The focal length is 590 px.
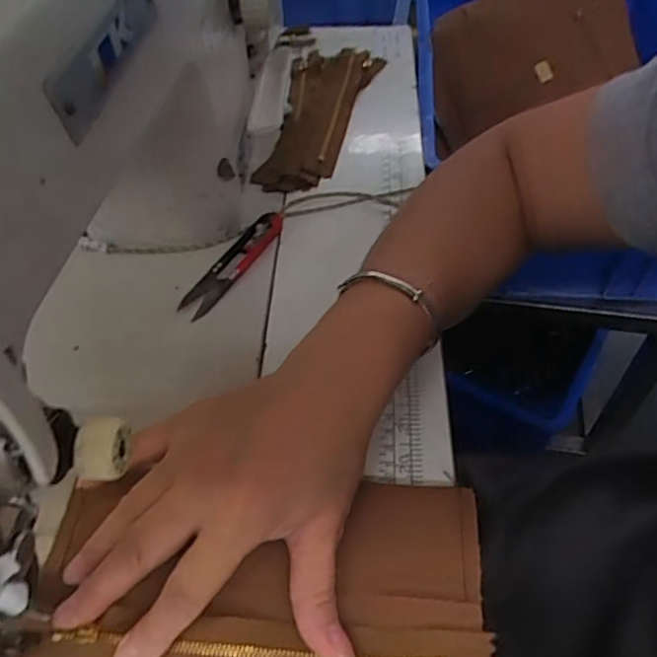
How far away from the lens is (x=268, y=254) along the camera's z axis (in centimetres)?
42.5

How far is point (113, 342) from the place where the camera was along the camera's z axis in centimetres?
38.0

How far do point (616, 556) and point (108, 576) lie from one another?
0.36 meters

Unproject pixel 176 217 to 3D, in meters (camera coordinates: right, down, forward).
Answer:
(-0.106, -0.077, 0.414)

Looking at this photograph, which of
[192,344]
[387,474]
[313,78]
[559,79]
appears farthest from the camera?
[559,79]

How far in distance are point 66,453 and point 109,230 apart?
254 millimetres

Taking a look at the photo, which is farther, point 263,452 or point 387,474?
point 387,474

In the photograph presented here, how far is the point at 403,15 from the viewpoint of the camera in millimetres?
829

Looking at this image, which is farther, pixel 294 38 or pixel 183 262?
pixel 294 38

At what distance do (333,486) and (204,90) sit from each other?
0.830 ft

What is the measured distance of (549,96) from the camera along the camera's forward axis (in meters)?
0.72

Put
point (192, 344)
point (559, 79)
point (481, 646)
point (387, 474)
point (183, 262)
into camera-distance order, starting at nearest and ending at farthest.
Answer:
1. point (481, 646)
2. point (387, 474)
3. point (192, 344)
4. point (183, 262)
5. point (559, 79)

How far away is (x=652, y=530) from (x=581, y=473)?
0.06 meters

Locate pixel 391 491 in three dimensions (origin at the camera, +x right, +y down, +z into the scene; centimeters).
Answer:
(3.3, 8.6, 31.2)

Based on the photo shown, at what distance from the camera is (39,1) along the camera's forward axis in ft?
0.66

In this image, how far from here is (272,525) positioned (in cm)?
25.3

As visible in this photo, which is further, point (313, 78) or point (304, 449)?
point (313, 78)

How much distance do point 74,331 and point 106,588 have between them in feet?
0.58

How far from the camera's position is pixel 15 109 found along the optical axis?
185mm

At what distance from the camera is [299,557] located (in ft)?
0.89

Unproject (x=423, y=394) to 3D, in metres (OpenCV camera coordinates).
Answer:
(0.056, 0.038, 0.349)

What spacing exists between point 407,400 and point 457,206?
4.87 inches

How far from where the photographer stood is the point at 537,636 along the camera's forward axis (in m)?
0.41
